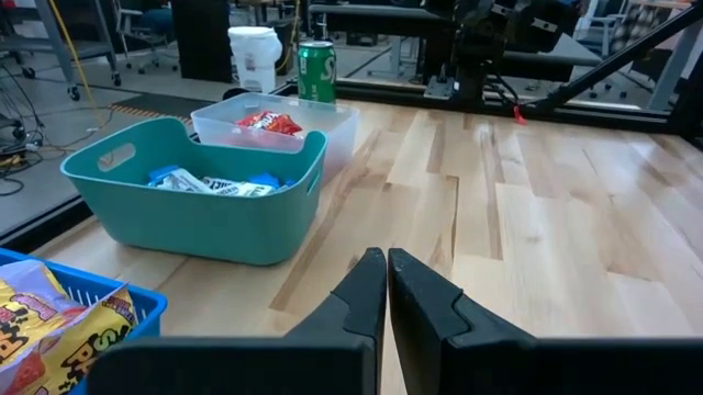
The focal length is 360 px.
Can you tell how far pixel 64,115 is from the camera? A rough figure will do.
Approx. 122 inches.

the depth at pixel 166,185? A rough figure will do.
Approx. 14 inches.

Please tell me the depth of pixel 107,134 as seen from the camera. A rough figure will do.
Approx. 109 inches.

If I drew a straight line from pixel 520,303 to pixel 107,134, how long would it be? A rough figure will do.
Approx. 130 inches.

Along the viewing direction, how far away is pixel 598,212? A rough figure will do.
Approx. 15 inches.

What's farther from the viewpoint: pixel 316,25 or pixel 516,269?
Pixel 316,25.

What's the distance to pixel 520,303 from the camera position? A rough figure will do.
Approx. 11 inches.

